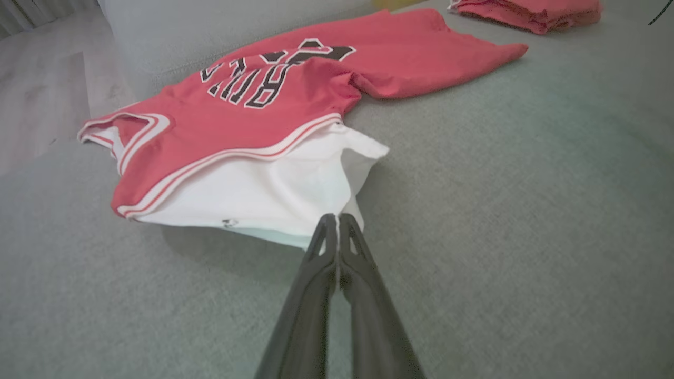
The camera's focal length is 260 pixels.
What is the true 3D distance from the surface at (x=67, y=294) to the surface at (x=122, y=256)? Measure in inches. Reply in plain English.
The surface at (x=67, y=294) and the surface at (x=122, y=256) sit about 1.4 in from each other.
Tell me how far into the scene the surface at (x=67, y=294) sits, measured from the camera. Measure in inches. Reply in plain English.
The camera sees the surface at (x=67, y=294) at a depth of 5.7 in.
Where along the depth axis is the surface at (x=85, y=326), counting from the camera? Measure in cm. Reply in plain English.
In camera coordinates, the surface at (x=85, y=326) has a depth of 13.4 cm.
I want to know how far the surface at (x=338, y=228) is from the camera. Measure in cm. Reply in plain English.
The surface at (x=338, y=228) appears at a camera distance of 9.5 cm.
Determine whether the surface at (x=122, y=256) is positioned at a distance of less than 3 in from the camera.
nope
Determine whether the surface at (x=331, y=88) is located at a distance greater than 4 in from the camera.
yep
